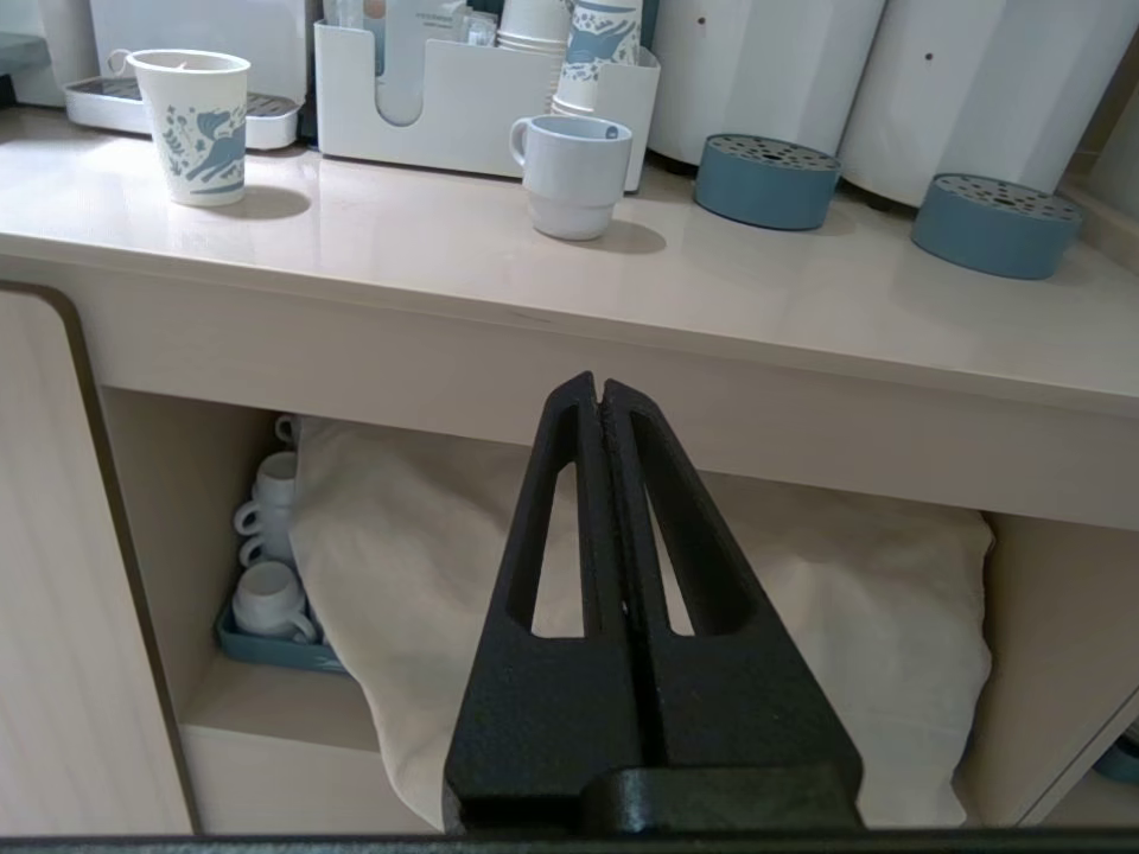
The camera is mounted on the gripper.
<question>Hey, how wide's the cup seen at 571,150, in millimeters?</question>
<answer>71</answer>
